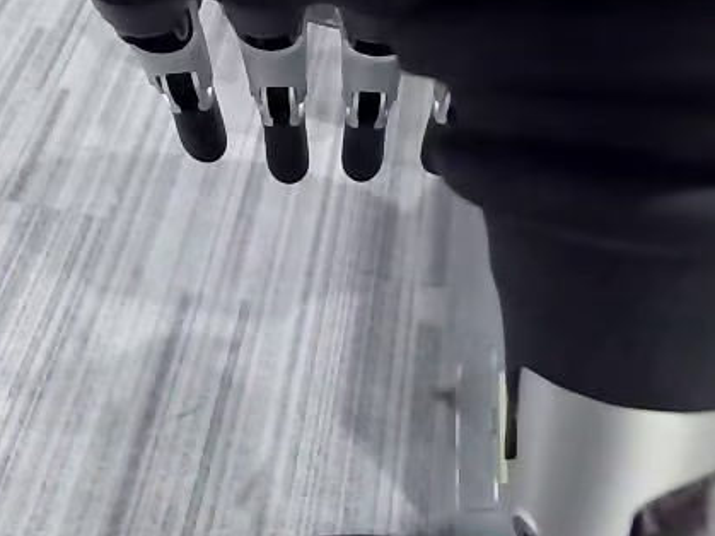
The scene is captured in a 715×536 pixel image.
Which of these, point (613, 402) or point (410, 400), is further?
point (410, 400)

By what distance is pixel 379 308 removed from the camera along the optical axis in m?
0.617

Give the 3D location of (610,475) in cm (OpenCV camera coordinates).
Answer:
(3.5, 2.9, 7.1)

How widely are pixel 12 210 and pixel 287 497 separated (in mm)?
473

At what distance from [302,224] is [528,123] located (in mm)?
604

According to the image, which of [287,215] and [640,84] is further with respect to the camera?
[287,215]

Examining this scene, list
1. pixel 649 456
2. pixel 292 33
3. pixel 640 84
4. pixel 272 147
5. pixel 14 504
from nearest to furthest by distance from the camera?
1. pixel 640 84
2. pixel 649 456
3. pixel 292 33
4. pixel 272 147
5. pixel 14 504

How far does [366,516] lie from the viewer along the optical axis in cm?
53.8

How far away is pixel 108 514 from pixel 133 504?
0.080 ft

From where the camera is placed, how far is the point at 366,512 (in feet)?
1.768

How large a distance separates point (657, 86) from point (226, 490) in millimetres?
574

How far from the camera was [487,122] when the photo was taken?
60 mm

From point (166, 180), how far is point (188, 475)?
0.352m

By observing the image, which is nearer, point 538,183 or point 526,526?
point 538,183

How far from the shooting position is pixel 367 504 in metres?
0.542

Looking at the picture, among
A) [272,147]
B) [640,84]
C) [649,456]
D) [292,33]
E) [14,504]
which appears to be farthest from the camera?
[14,504]

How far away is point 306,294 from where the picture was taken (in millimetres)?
619

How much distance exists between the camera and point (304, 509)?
53.8 centimetres

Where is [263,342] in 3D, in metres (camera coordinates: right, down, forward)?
(-0.106, 0.084, 0.597)

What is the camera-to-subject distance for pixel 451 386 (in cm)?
58.7

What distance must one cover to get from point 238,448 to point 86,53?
1.930 ft

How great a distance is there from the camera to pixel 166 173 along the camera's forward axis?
67.2cm

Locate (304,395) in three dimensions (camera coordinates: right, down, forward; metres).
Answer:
(-0.058, 0.139, 0.578)
